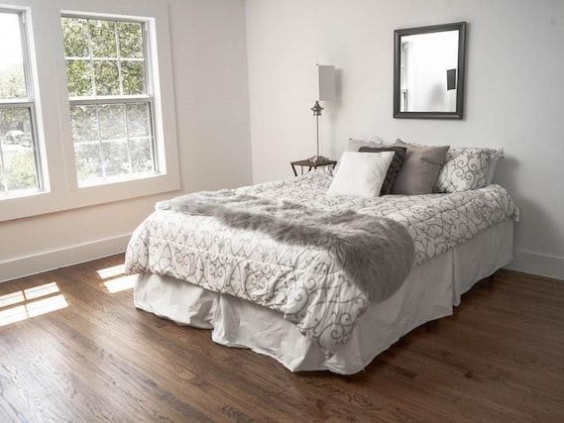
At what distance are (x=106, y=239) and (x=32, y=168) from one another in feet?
2.84

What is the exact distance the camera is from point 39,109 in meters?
4.15

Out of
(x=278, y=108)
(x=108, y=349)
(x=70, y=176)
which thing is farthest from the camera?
(x=278, y=108)

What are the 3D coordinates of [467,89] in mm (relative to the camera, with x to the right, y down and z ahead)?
(1393, -917, 4015)

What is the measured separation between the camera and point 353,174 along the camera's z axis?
3793 mm

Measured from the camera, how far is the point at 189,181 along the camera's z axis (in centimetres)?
526

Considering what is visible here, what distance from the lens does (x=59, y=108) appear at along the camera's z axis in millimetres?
4236

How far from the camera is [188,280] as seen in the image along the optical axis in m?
3.05

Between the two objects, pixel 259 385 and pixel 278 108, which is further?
pixel 278 108

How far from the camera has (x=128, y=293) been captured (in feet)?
12.3

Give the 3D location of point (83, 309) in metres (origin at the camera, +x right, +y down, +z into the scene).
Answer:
(-1.32, 0.65, 3.50)

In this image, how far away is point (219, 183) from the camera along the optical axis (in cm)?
552

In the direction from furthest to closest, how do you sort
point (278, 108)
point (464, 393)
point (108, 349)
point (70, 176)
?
point (278, 108) → point (70, 176) → point (108, 349) → point (464, 393)

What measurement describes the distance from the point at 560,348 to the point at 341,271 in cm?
130

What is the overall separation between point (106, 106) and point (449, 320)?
333 centimetres

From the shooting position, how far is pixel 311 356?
8.41 ft

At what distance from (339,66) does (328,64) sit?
125 mm

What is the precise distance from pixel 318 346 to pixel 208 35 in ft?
12.1

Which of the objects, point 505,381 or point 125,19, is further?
point 125,19

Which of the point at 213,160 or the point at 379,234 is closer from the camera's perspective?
the point at 379,234

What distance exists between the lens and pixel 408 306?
2.90 metres

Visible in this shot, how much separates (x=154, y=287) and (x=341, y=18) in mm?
2892

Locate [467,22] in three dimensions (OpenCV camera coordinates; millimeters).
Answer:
(1364, -1394, 3931)
